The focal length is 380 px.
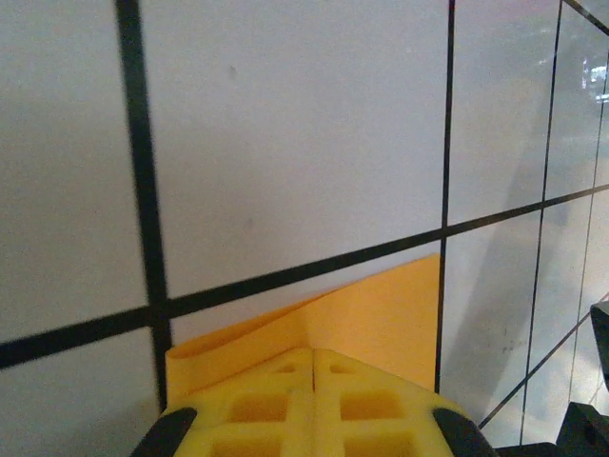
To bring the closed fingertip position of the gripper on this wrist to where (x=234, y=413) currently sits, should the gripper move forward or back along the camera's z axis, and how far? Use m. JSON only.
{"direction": "back", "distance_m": 0.024}

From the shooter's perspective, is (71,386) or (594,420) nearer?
(71,386)

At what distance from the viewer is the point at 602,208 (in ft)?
0.932

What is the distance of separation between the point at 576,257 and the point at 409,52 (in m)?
0.223

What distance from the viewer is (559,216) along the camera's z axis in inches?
8.56

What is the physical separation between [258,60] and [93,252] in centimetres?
4.8

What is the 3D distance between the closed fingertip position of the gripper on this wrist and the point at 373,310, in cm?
2.8

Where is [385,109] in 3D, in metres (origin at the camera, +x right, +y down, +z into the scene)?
(0.023, -0.033, 0.103)

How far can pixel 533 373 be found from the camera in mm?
220

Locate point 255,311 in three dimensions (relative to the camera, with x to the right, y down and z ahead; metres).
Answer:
(-0.010, 0.018, 0.083)

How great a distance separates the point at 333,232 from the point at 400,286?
0.036 metres

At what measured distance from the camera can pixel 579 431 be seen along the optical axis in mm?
161

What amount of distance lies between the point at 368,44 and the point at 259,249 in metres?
0.060

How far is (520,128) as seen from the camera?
164 millimetres

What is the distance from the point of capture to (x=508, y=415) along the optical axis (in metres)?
0.202

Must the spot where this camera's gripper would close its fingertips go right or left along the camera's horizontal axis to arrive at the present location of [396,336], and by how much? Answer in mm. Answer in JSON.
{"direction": "right", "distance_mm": 29}

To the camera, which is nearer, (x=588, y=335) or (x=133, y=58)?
(x=133, y=58)

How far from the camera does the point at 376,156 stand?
10.3 centimetres

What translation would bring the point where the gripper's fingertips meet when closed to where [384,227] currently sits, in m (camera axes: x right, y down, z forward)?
(0.022, -0.035, 0.016)

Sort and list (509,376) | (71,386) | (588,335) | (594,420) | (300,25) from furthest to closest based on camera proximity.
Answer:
(588,335), (509,376), (594,420), (300,25), (71,386)

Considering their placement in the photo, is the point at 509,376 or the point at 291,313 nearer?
the point at 291,313

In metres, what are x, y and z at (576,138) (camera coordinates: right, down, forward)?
(0.161, -0.054, 0.219)

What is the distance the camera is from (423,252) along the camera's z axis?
12.5 cm

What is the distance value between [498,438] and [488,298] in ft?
0.287

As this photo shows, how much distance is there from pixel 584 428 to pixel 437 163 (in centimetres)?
13.6

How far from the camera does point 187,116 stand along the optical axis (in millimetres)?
68

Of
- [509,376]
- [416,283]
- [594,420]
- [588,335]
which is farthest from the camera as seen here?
[588,335]
